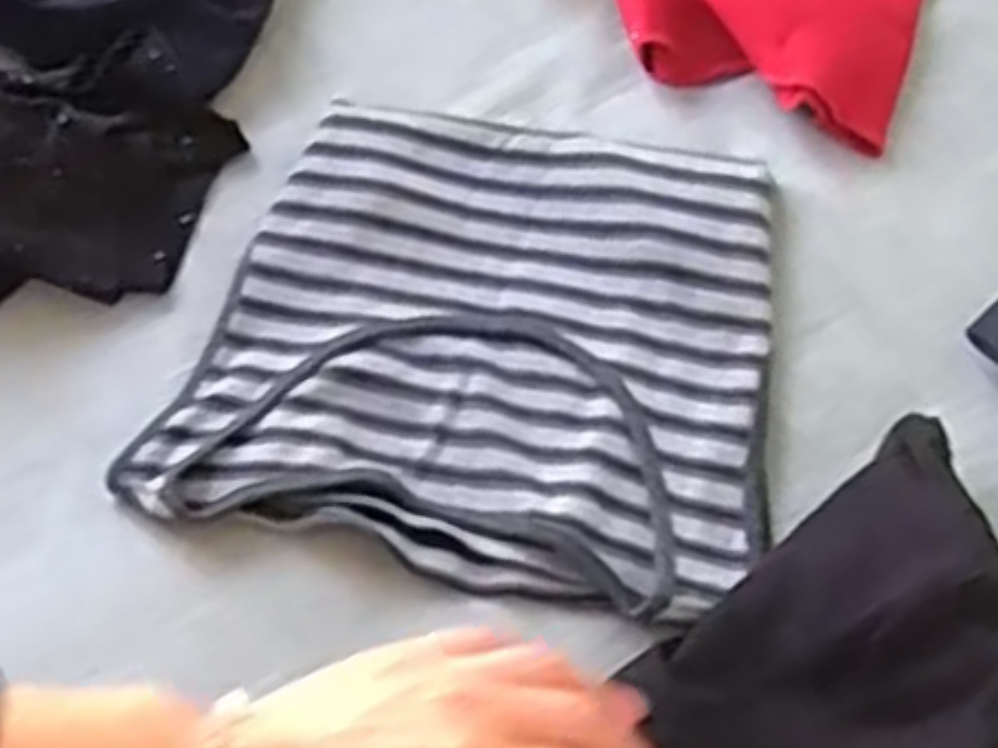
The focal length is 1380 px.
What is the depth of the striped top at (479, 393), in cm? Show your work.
Endpoints: (106, 473), (765, 473)
Physical size ≈ 28.5 cm
Size in pixels = 765 - 106 = 659 px
Distance = focal length · physical size / size in pixels = 1380 · 28.5 / 659 = 59.7 cm
